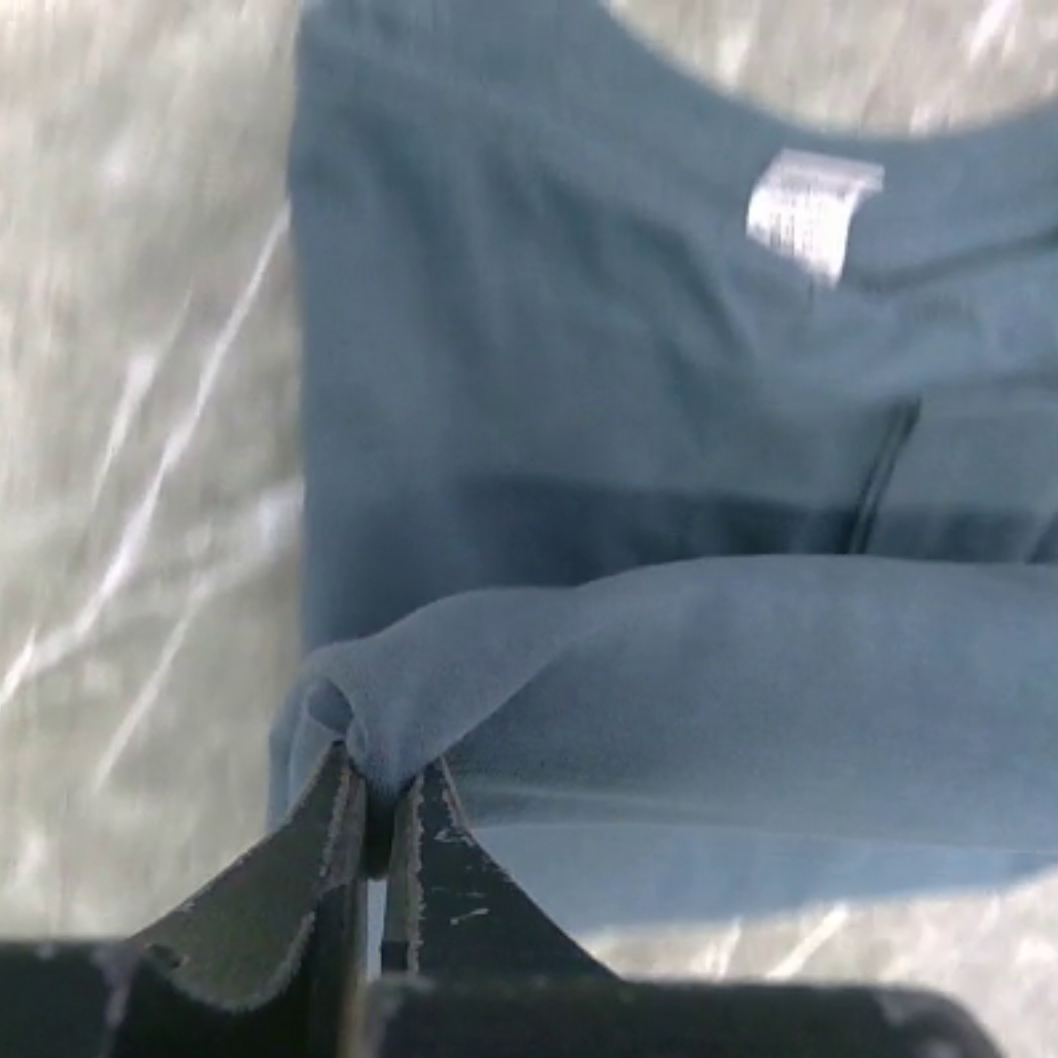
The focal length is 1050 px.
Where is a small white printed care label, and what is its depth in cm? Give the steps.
Location: (803, 201)
Edge pixels: (787, 255), (831, 158)
Size in pixels = √((831 - 787)² + (255 - 158)²) = 107 px
Real size ≈ 2.3 cm
Depth = focal length · real size / size in pixels = 1050 · 2.3 / 107 = 22.6 cm
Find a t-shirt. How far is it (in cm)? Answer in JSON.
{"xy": [672, 366], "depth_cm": 24.9}
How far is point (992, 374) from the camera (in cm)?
27.4
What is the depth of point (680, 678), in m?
0.157
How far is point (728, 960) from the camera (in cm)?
36.5
